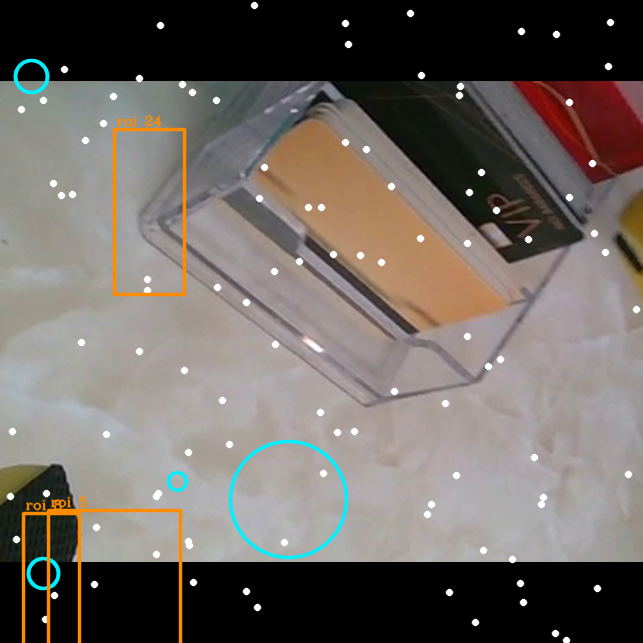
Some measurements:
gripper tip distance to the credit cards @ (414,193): 11.4 centimetres
